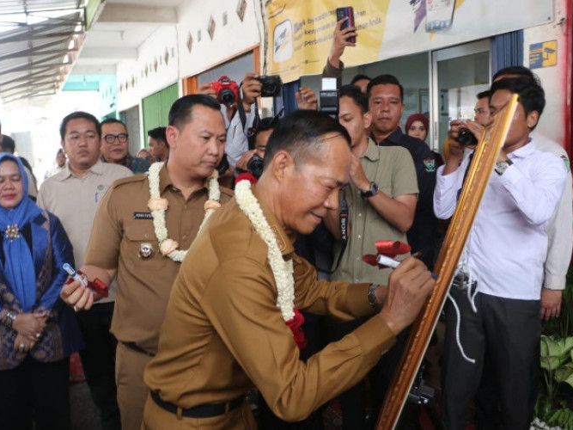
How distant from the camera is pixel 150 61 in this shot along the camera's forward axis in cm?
1331

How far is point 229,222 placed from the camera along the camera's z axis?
144cm

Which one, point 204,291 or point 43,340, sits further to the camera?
point 43,340

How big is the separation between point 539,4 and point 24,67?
14949mm

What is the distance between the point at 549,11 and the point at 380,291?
246 cm

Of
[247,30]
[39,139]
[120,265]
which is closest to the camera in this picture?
[120,265]

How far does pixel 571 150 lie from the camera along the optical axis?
3296mm

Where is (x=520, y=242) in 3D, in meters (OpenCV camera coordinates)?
(1.03, 0.12, 2.44)

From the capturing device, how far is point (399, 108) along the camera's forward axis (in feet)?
10.9

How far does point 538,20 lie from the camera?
3301mm

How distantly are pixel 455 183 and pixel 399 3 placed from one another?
7.72 ft

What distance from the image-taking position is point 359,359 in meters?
1.31

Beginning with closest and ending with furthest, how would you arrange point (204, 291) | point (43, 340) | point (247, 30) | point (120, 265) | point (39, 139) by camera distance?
1. point (204, 291)
2. point (120, 265)
3. point (43, 340)
4. point (247, 30)
5. point (39, 139)

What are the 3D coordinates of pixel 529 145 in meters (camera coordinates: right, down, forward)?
(1.08, -0.31, 2.44)

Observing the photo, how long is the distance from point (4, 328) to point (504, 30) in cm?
336

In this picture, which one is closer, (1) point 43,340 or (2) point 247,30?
(1) point 43,340

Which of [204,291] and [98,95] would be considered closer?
[204,291]

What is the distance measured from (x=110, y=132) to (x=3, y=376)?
8.13ft

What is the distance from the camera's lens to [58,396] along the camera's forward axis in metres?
2.78

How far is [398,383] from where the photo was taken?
1515 mm

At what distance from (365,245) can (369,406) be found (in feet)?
4.30

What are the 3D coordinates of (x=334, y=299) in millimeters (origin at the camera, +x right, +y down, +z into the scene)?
(157, 275, 1791)

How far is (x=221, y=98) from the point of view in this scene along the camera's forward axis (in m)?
2.82
